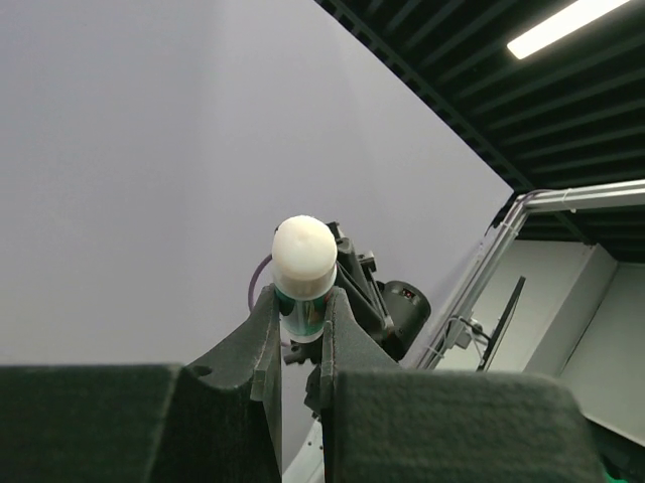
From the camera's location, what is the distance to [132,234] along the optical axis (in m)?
0.712

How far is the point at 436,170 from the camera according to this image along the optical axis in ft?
2.828

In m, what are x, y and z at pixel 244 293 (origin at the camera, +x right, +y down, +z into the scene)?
(-0.159, 0.092, 0.773)

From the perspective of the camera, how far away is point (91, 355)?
0.707 meters

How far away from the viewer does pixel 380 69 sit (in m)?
0.811

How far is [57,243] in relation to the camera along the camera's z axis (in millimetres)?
682

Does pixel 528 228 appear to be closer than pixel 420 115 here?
No

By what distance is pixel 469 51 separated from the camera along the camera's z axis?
2277 millimetres

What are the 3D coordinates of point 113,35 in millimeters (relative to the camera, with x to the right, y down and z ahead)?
(-371, -368, 682)

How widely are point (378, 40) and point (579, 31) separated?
1159 mm

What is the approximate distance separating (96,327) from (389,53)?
2498 millimetres

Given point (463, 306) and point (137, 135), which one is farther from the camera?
point (463, 306)

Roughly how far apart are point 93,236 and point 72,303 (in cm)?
12.4

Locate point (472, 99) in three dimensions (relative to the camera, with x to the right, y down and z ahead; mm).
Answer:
(956, -964, 2568)

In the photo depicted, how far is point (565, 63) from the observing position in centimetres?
199.8

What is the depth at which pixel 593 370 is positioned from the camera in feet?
9.359

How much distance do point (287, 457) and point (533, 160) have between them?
8.919 ft

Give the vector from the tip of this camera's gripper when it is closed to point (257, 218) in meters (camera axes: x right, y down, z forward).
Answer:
(-0.126, -0.072, 0.619)

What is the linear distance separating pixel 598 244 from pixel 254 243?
3.233 m

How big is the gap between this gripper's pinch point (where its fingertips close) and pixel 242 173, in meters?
0.644

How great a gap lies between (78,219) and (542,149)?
273.5cm

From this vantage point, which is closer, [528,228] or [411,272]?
[411,272]

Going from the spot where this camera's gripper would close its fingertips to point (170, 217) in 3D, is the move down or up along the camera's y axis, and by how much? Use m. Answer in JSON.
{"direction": "up", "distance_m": 0.071}

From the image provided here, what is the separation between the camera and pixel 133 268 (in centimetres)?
71.6

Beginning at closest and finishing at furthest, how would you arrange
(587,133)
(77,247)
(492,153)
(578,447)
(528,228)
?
(578,447) < (77,247) < (587,133) < (492,153) < (528,228)

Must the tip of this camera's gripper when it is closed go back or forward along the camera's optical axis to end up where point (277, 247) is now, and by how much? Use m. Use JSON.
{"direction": "back", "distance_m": 0.042}

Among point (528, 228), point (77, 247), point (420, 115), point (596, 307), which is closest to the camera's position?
point (77, 247)
